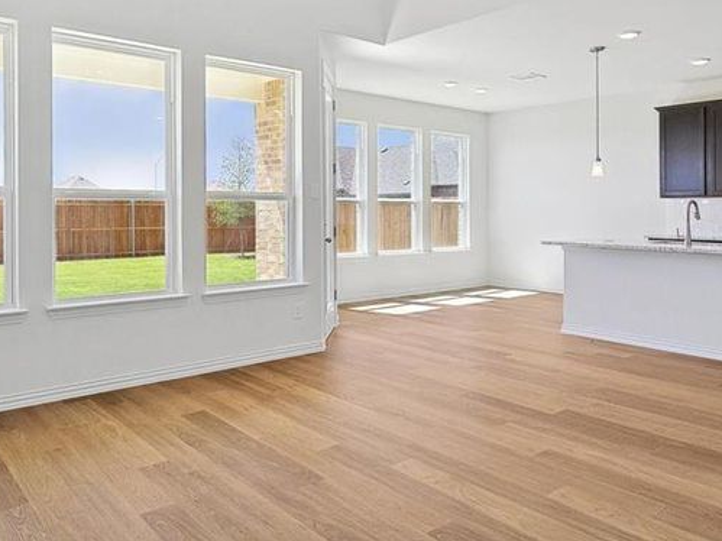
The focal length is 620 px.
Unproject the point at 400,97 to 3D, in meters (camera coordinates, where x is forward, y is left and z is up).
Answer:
(8.27, -0.52, 2.35)

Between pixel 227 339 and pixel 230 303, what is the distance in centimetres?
28

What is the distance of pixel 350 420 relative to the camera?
12.1ft

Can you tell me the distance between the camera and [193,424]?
359 cm

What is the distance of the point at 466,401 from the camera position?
404 cm

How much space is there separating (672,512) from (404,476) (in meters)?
1.07

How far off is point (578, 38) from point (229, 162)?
10.7 ft

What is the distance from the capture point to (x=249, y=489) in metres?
2.78

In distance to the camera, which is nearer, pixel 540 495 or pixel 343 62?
pixel 540 495

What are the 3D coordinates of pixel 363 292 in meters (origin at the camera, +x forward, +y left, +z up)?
(8.24, -0.02, -0.27)

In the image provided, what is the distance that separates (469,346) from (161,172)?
3009mm

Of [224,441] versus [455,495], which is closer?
[455,495]

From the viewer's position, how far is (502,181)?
31.6ft

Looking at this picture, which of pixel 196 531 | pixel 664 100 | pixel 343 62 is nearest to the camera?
pixel 196 531

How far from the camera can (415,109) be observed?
861 centimetres

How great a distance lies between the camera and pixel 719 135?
704 centimetres

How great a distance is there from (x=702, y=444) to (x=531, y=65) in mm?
4416

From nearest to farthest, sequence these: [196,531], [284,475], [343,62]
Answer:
[196,531]
[284,475]
[343,62]

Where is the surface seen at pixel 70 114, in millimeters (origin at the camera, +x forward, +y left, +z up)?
(4037, 1962, 1048)

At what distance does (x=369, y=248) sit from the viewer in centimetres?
825

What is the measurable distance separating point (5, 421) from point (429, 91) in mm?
6092

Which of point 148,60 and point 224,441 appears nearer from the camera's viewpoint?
point 224,441

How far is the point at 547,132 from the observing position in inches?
355
